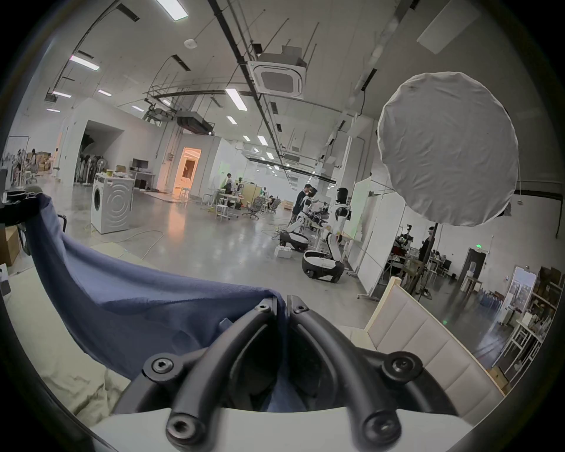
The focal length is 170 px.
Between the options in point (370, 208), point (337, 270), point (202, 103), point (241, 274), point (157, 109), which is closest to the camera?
point (241, 274)

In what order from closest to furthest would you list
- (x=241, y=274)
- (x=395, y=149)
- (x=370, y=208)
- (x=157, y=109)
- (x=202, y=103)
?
(x=395, y=149) < (x=241, y=274) < (x=370, y=208) < (x=157, y=109) < (x=202, y=103)

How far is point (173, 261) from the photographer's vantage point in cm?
186.2

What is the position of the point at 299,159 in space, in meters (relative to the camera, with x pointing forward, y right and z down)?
(7.285, 0.784, -3.098)

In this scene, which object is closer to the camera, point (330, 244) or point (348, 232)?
point (330, 244)

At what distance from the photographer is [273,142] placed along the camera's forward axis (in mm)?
7031

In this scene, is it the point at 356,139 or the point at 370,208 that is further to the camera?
the point at 356,139

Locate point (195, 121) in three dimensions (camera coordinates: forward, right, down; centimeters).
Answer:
(511.3, -338.8, -409.1)

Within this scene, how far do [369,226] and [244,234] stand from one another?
2941 mm

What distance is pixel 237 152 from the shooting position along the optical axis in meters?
6.992

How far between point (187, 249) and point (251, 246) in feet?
4.534

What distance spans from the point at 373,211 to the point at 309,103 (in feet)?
16.260

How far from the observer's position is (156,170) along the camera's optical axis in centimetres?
551.9

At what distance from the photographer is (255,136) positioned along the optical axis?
6.770 meters

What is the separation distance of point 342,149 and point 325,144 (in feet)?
3.495

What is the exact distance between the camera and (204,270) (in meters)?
1.948

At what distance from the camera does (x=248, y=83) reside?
2.965 m

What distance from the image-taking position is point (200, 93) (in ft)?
12.080

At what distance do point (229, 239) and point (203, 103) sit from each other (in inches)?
256.05

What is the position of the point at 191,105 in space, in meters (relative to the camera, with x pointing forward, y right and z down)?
(5.372, -4.005, -5.317)

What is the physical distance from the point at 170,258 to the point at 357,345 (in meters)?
2.270

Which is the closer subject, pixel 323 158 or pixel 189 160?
pixel 189 160

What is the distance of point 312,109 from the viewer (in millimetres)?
5613
